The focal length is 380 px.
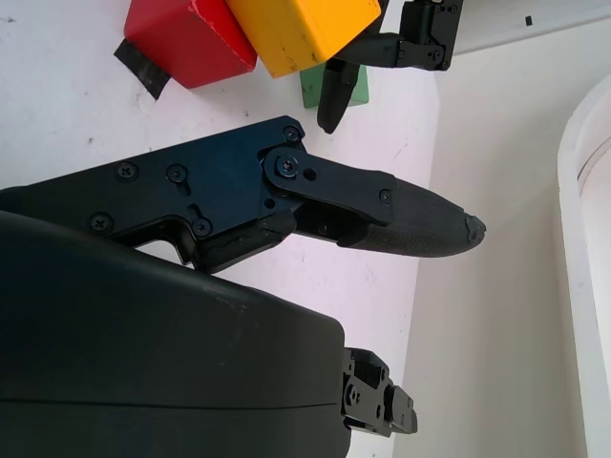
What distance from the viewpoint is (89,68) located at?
0.176 metres

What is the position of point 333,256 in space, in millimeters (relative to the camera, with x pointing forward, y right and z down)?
(405, 22, 28)

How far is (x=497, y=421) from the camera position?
28.41 inches

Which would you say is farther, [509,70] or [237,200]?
[509,70]

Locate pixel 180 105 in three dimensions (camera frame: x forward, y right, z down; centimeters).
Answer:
(22.5, -8.0, -7.5)

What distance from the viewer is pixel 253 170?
0.286 feet

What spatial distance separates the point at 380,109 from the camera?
552mm

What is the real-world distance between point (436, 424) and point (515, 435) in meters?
0.142

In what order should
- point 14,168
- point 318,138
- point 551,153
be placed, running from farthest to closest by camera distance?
point 551,153 → point 318,138 → point 14,168

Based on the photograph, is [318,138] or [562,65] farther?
[562,65]

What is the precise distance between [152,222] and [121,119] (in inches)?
5.64

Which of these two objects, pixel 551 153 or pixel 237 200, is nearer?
pixel 237 200

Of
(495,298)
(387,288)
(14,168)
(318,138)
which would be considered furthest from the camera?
(495,298)

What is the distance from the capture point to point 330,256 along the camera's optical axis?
0.401 metres

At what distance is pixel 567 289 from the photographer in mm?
687

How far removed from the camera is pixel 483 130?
1245mm

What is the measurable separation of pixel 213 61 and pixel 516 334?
0.837 metres

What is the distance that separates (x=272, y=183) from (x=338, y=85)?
220mm

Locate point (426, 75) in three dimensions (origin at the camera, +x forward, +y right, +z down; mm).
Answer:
(838, 253, -346)

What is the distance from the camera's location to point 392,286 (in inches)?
23.09

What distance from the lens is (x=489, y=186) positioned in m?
1.087

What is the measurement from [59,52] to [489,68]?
1607 millimetres

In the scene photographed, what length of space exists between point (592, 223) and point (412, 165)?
2.031ft
